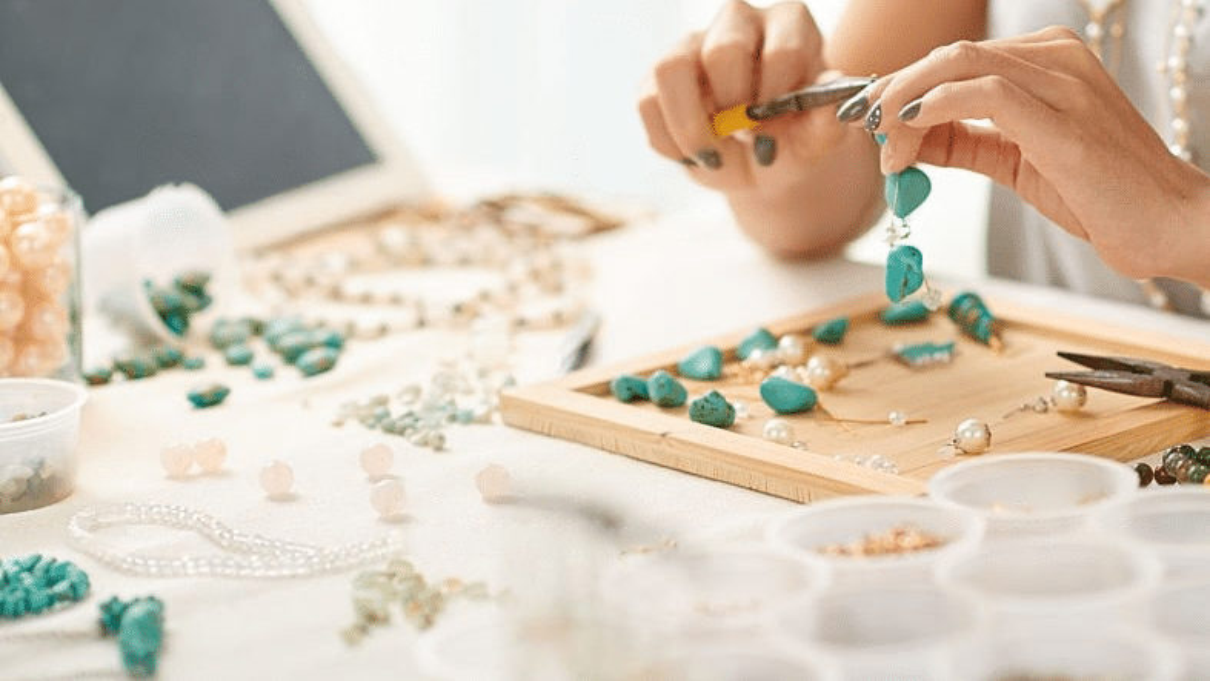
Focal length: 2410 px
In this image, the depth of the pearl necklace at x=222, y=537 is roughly four feet.
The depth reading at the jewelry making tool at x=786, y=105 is four feet.
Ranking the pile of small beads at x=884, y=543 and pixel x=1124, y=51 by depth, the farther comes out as pixel x=1124, y=51.
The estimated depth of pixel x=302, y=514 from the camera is four feet.
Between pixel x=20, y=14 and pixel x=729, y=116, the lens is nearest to pixel x=729, y=116.
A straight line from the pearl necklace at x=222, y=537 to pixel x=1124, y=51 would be two feet long.
